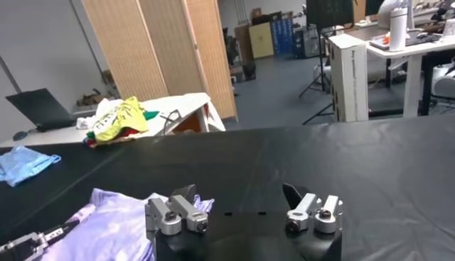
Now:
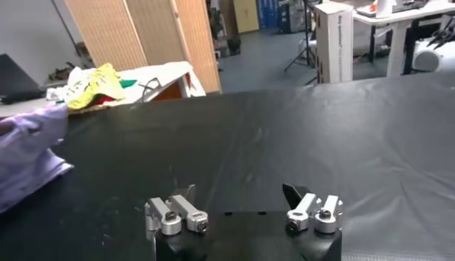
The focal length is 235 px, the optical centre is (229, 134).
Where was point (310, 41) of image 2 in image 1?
[324, 67]
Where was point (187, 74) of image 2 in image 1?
[205, 104]
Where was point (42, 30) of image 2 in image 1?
[73, 60]
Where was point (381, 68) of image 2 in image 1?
[398, 95]
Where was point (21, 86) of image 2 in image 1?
[55, 115]
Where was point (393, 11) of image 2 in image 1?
[407, 44]
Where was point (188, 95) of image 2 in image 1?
[206, 124]
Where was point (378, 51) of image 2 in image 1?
[395, 77]
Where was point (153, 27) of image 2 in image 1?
[174, 57]
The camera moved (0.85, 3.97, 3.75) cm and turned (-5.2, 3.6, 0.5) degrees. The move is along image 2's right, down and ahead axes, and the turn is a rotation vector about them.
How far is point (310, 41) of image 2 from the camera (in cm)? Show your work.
Same point in image 1: (324, 67)
Lens distortion: small
Corrected for the turn = (324, 67) rotated by (5.2, -3.6, -0.5) degrees = (309, 44)
Parallax in y = 44 − 41 = 3 px, too small to triangulate
Estimated depth ≈ 343.5 cm
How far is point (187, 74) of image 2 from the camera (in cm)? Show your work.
Same point in image 1: (205, 104)
Lens distortion: small
Corrected for the turn = (205, 104) rotated by (5.2, -3.6, -0.5) degrees = (189, 82)
Parallax in y = 82 − 74 = 8 px, too small to triangulate
Estimated depth ≈ 133.9 cm
